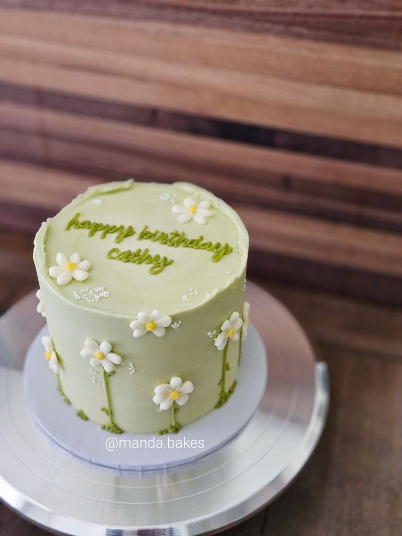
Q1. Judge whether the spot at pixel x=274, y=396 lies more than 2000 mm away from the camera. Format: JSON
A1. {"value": false}

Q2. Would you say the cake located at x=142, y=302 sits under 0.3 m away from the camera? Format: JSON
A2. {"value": false}

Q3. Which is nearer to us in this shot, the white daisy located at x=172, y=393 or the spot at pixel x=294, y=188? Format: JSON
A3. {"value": "white daisy located at x=172, y=393"}

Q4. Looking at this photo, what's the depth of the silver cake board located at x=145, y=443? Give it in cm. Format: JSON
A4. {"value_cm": 72.5}

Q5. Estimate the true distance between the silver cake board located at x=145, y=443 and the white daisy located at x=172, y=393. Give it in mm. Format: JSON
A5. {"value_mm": 56}

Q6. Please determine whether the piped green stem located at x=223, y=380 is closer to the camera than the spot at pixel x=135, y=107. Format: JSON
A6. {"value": true}

